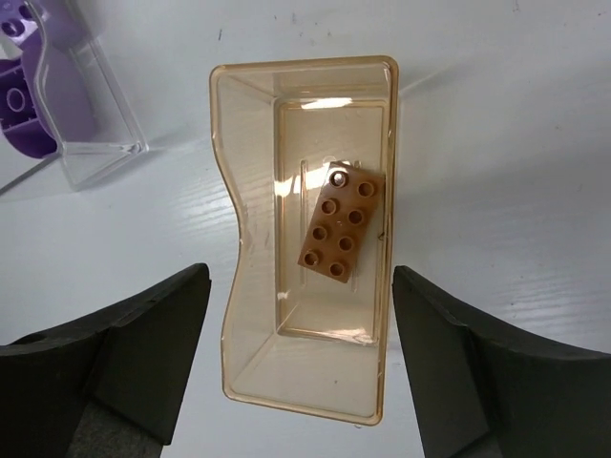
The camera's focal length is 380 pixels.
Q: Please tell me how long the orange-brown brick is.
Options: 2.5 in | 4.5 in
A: 2.5 in
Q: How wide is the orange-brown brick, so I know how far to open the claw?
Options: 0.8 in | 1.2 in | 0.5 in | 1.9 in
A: 1.2 in
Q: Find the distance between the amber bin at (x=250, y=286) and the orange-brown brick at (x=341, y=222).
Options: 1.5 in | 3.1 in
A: 3.1 in
